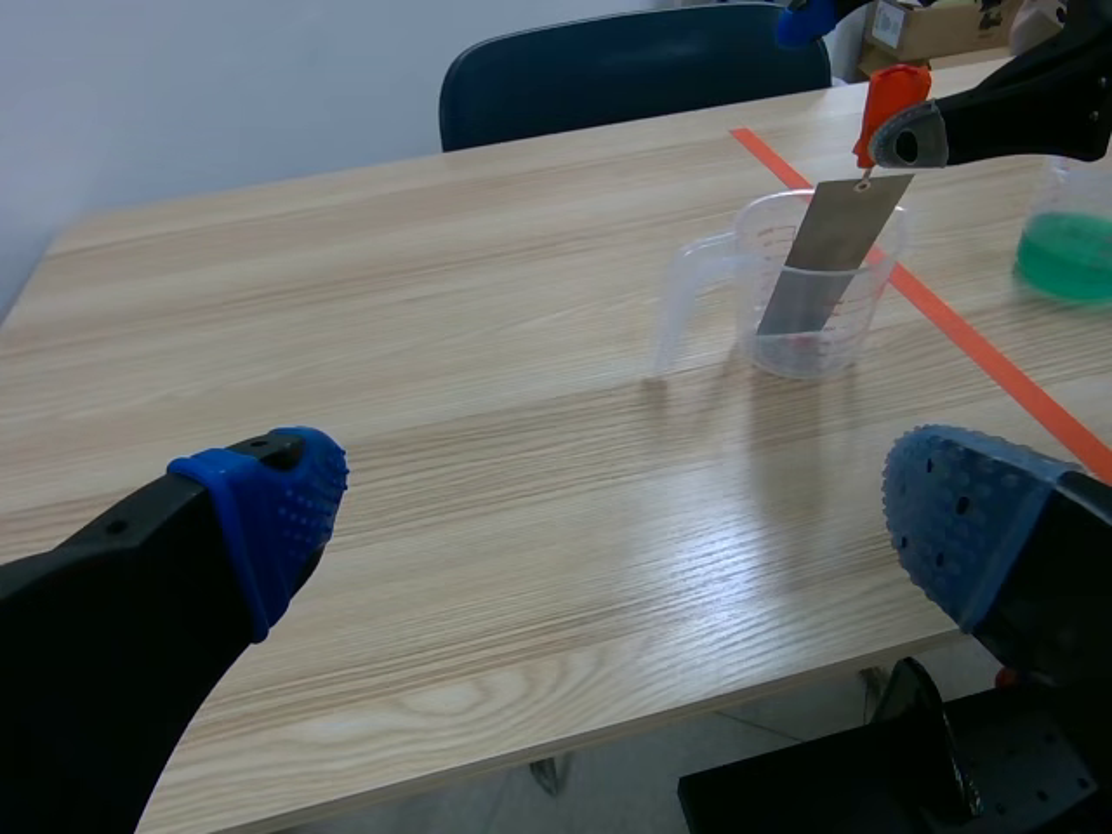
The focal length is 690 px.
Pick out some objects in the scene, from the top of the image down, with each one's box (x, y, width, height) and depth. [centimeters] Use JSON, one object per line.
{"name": "cardboard box", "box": [864, 0, 158, 63], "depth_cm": 214.9}
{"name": "dark blue chair", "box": [440, 3, 391, 148], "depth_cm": 72.9}
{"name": "container with green liquid", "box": [1016, 160, 96, 142], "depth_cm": 43.4}
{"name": "clear plastic measuring cup", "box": [652, 189, 255, 190], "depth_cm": 38.0}

